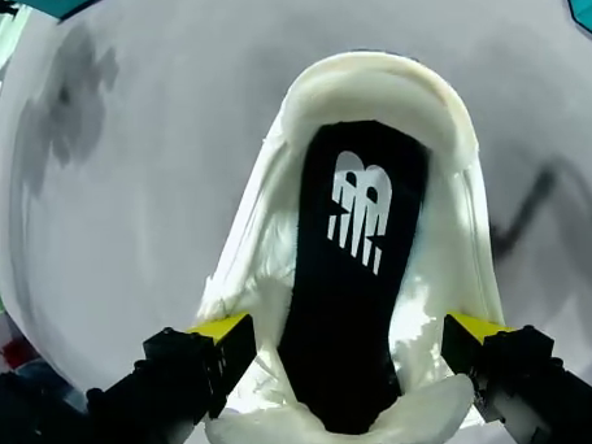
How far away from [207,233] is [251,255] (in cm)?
9.8

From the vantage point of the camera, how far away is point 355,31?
0.15 metres

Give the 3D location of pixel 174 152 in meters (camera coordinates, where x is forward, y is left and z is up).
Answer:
(0.191, 0.094, 0.051)

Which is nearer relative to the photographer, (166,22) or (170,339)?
(170,339)

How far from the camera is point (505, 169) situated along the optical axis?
14.3 cm

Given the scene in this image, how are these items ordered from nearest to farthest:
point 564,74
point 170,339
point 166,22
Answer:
point 170,339 < point 564,74 < point 166,22

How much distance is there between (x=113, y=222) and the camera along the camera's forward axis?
21.6 centimetres

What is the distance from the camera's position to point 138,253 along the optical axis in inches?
8.38

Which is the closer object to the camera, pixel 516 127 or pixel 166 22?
pixel 516 127

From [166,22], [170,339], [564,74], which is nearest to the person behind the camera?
[170,339]

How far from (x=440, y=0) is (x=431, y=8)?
1.3 centimetres

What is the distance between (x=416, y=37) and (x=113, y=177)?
268 mm

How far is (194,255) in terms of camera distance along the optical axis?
19.9 cm

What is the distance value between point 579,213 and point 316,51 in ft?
0.79

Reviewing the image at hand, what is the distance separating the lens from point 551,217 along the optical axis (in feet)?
0.45

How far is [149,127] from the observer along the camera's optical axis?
0.637ft

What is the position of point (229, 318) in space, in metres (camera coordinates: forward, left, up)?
(0.102, 0.027, -0.037)

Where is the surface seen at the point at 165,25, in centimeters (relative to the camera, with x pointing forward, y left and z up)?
(18.1, 12.8, 17.1)

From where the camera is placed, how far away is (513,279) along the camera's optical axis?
0.15 m

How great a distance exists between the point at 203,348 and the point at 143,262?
0.17 m

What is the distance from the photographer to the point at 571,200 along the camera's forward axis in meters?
0.13

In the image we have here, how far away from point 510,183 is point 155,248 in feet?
0.90

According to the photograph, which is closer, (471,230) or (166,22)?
(471,230)
